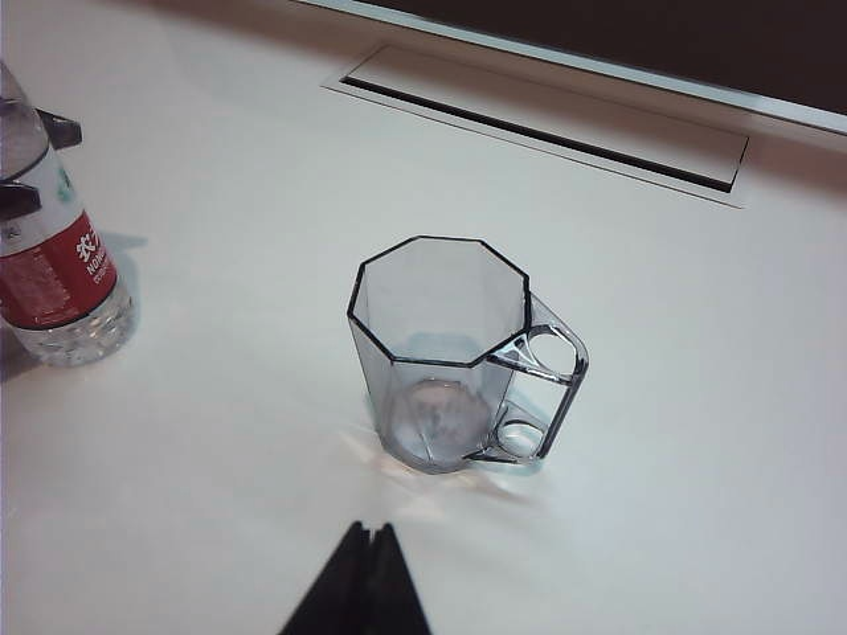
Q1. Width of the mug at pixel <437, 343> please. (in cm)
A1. 9.1 cm.

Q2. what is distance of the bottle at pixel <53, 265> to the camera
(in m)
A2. 0.304 m.

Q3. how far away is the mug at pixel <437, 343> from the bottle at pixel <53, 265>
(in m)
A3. 0.198 m.

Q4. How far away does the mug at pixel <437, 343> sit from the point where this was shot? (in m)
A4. 0.323 m.

